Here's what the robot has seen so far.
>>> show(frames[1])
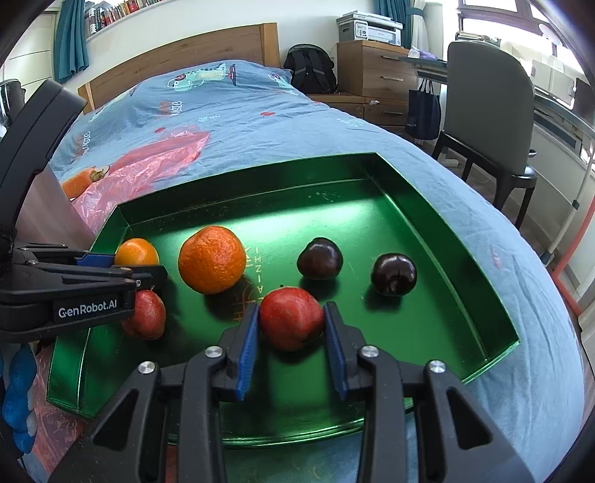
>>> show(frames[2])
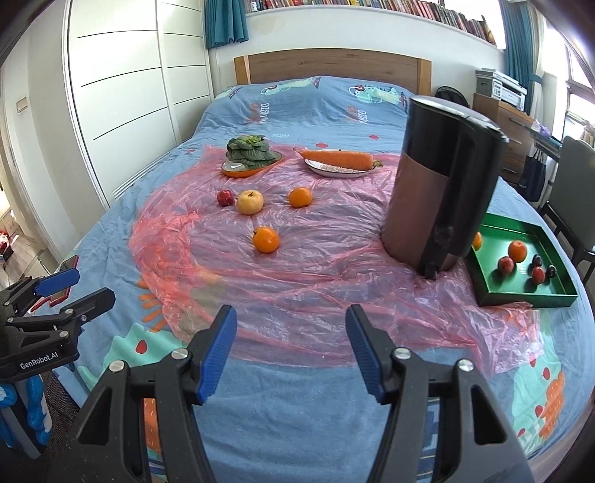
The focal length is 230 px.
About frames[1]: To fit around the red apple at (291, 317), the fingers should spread 3.2 centimetres.
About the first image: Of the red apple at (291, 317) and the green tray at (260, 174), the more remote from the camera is the green tray.
